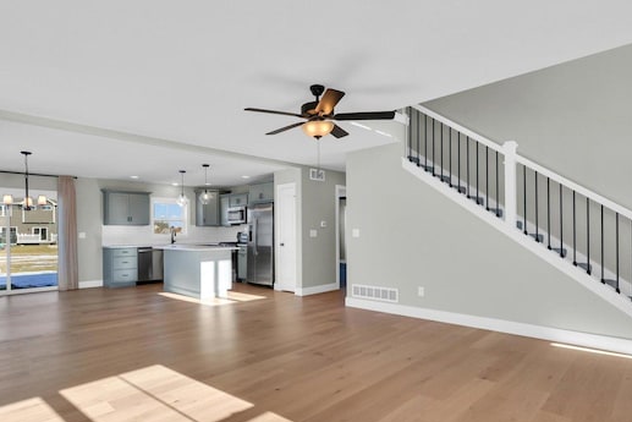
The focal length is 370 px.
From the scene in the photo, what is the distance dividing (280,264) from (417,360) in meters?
4.63

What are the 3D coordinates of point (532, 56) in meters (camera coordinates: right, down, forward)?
(1.69, -1.20, 3.00)

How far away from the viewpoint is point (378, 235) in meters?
5.81

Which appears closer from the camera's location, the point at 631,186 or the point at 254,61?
the point at 254,61

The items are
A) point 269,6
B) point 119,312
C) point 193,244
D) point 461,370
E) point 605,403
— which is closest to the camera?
point 269,6

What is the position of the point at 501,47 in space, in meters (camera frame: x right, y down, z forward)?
(1.38, -1.21, 2.84)

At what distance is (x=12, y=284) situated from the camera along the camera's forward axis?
807cm

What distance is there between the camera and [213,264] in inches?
269

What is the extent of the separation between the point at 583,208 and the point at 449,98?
2.60 meters

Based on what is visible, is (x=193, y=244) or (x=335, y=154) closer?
(x=335, y=154)

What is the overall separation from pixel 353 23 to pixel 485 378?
2.96m

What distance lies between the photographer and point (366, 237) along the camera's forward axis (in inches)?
234

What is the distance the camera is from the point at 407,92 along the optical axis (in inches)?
146

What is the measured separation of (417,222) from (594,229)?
2.19 metres

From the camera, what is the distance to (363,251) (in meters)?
5.98

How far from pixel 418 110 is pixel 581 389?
4.41m

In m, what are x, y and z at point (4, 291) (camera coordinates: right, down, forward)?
(-6.31, 1.64, 7.24)

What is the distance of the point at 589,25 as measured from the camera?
255 cm

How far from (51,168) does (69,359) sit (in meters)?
5.03

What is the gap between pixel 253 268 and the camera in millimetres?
8491

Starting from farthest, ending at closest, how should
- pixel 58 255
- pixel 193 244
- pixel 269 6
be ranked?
pixel 193 244
pixel 58 255
pixel 269 6

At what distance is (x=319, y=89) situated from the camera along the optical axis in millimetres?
3378

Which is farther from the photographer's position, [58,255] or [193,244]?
[193,244]
